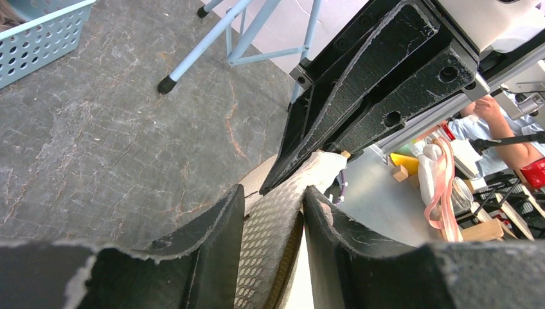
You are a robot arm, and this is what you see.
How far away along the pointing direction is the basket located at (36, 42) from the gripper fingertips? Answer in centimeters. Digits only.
19.5
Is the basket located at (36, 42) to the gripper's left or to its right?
left
